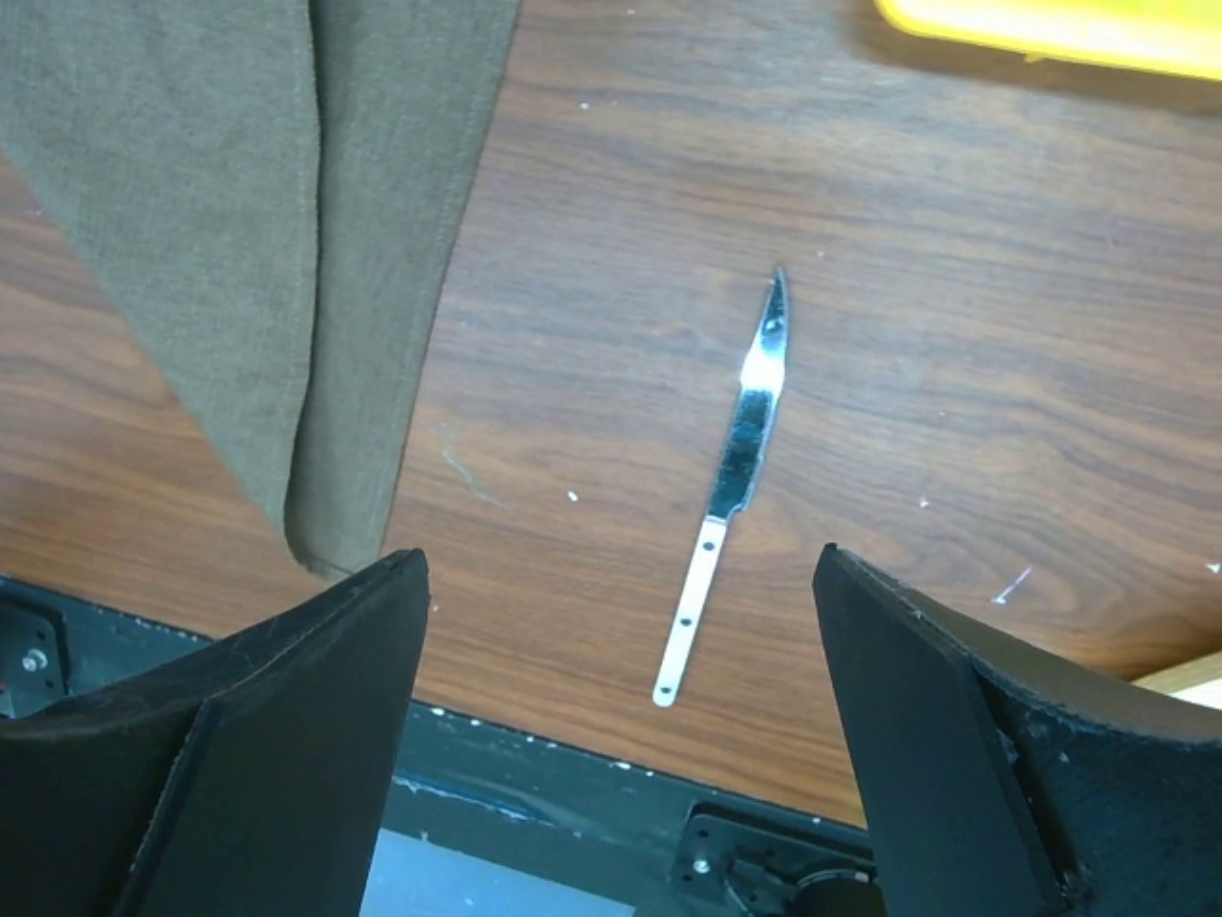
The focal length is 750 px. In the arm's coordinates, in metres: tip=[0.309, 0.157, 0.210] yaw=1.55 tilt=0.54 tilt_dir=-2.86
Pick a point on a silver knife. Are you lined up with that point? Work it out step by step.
Silver knife: at (760, 377)
Where the gripper would land: (703, 352)
Offset right in the image: about 0.025 m
Offset up in the image: about -0.010 m
Image right, in the arm's axes = (cos(yaw), sin(yaw)) = (cos(1.55), sin(1.55)) = (0.021, 1.000)
Image up, in the arm's axes = (-sin(yaw), cos(yaw)) = (-1.000, 0.021)
Move = offset right * image right + offset up * image up = 0.025 * (0.021, 1.000) + (-0.010) * (-1.000, 0.021) = (0.011, 0.025) m
Target = tip + move = (0.309, 0.157) + (0.011, 0.025) = (0.320, 0.182) m
Length of the move = sqrt(0.011^2 + 0.025^2) = 0.027 m
Lined up (within 0.02 m)? 0.027 >= 0.02, so no
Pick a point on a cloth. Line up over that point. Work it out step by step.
Cloth: at (252, 167)
Where the gripper would land: (703, 352)
Offset right in the image: about -0.205 m
Offset up in the image: about 0.078 m
Image right, in the arm's axes = (cos(yaw), sin(yaw)) = (cos(1.55), sin(1.55)) = (0.021, 1.000)
Image up, in the arm's axes = (-sin(yaw), cos(yaw)) = (-1.000, 0.021)
Move = offset right * image right + offset up * image up = -0.205 * (0.021, 1.000) + 0.078 * (-1.000, 0.021) = (-0.082, -0.203) m
Target = tip + move = (0.309, 0.157) + (-0.082, -0.203) = (0.227, -0.046) m
Length of the move = sqrt((-0.082)^2 + (-0.203)^2) = 0.219 m
Lined up already (within 0.02 m)? 0.219 >= 0.02, so no
